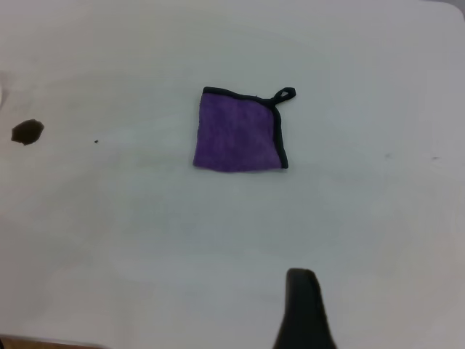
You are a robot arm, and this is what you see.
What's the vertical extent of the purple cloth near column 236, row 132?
16 mm.
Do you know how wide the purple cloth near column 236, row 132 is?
99 mm.
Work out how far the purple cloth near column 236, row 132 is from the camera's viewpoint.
562 mm.
